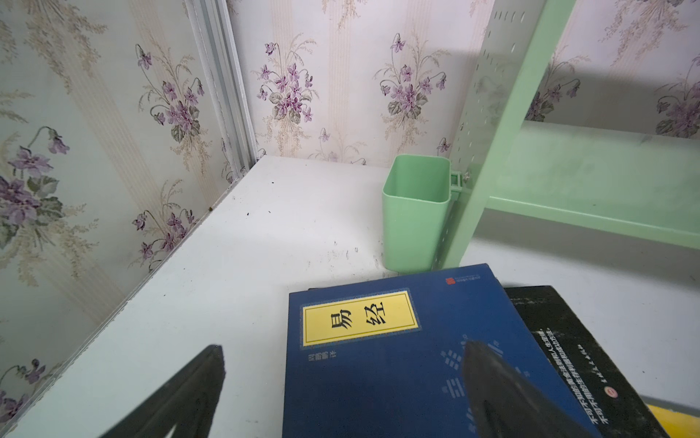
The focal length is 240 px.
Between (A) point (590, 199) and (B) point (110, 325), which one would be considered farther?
(B) point (110, 325)

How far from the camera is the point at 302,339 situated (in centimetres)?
20.1

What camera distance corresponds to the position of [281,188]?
0.421 m

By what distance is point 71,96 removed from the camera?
0.245 metres

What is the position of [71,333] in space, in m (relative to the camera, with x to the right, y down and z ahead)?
(-0.293, 0.117, 0.261)

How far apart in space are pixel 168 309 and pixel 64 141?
0.614 ft

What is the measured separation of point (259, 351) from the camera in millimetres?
225

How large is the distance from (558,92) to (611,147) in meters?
0.210

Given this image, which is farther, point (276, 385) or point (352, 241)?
point (352, 241)

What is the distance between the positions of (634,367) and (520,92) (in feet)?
0.843

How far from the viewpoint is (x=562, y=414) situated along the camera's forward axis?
6.1 centimetres

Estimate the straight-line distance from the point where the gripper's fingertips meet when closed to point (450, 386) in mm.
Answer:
118

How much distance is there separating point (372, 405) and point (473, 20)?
0.491 meters

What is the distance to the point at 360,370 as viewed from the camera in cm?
18.1

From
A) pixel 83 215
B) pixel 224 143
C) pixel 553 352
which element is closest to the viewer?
pixel 553 352

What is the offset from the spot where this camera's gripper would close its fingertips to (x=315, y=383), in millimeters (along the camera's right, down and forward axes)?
(-22, 63, 83)

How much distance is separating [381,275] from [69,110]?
14.17 inches

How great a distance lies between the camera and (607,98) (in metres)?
0.400

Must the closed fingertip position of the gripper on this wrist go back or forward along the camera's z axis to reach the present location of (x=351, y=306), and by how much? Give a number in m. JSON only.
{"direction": "forward", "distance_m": 0.120}

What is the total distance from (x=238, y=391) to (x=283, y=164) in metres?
0.369

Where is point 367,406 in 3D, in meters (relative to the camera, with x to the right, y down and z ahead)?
(0.015, 0.120, 0.165)

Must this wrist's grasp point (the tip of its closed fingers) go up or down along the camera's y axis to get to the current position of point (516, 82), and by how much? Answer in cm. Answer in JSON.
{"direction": "up", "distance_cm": 12.3}

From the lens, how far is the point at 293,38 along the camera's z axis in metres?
0.438

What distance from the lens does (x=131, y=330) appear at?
236 mm

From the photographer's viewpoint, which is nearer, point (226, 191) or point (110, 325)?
point (110, 325)

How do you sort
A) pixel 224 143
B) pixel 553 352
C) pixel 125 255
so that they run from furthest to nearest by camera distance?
pixel 224 143 > pixel 125 255 > pixel 553 352

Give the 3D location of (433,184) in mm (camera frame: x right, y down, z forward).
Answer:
(104, -35, 293)
